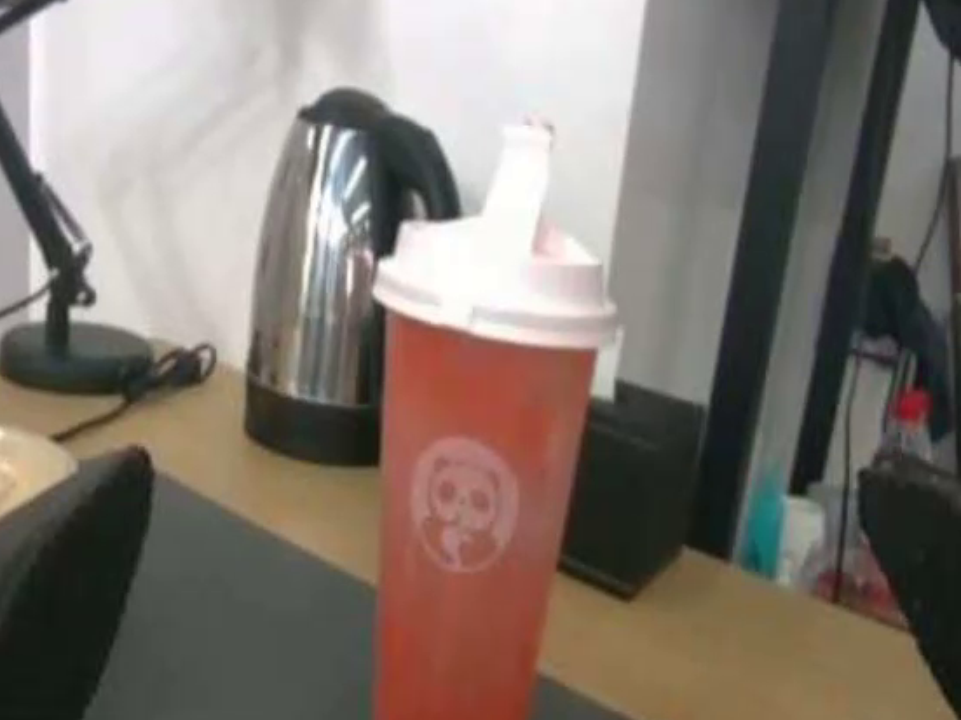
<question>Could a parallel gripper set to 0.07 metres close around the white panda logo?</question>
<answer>yes</answer>
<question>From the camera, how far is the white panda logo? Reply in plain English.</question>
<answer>The depth of the white panda logo is 0.292 metres.</answer>
